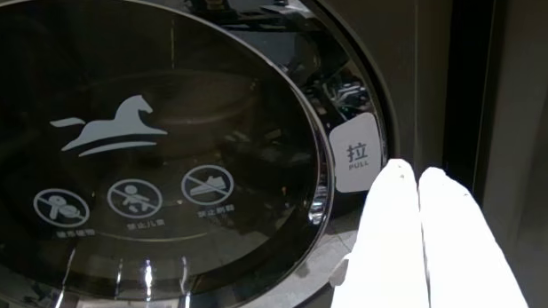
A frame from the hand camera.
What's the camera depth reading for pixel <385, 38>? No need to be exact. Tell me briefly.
I'd say 53 cm.
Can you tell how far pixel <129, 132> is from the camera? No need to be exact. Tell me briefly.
Roughly 59 cm.
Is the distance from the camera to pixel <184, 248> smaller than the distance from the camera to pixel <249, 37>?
No
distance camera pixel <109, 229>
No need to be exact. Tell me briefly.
About 67 cm from the camera.
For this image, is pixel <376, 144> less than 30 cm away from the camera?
No
